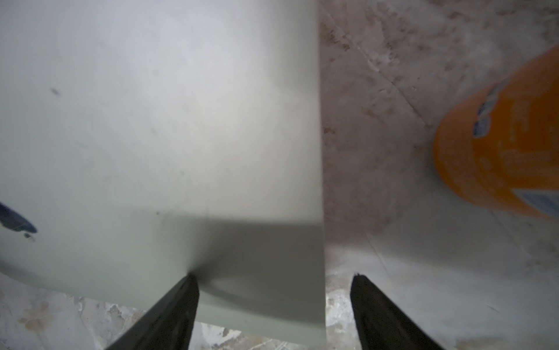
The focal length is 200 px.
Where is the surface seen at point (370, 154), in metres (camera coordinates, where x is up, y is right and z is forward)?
(0.013, 0.068, 0.141)

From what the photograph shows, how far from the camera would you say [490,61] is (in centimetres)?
12.4

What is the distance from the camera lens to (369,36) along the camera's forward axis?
14.2cm

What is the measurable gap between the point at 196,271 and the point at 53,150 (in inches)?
2.73

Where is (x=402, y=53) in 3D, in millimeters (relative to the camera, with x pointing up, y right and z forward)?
(78, 89, 136)

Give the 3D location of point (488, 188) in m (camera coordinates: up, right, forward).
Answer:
(-0.006, 0.098, 0.090)

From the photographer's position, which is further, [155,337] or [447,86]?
[447,86]

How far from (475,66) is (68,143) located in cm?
21.1

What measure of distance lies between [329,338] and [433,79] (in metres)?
0.185

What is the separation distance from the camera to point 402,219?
13.5cm

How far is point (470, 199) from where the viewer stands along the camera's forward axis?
0.111m

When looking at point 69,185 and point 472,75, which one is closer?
point 69,185

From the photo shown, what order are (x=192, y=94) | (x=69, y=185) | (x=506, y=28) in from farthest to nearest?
(x=506, y=28)
(x=69, y=185)
(x=192, y=94)

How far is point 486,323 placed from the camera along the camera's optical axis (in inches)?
4.80

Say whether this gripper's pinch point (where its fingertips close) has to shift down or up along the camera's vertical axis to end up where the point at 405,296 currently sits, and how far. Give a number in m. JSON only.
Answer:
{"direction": "down", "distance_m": 0.028}

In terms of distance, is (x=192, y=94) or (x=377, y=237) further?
(x=377, y=237)

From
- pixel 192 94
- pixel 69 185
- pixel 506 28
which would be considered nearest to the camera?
pixel 192 94

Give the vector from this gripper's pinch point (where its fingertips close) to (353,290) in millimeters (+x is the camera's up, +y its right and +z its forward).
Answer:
(-2, 37, 1)

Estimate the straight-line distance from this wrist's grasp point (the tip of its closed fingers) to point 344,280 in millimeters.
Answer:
73

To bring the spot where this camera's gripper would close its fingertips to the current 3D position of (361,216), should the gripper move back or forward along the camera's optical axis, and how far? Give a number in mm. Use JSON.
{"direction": "forward", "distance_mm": 46}

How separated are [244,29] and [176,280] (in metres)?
0.110

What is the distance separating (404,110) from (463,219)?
76 mm

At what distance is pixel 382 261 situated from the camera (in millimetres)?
137

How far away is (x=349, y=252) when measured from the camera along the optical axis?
14.3cm

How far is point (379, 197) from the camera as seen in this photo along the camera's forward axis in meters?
0.138

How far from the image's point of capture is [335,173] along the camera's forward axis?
147 mm
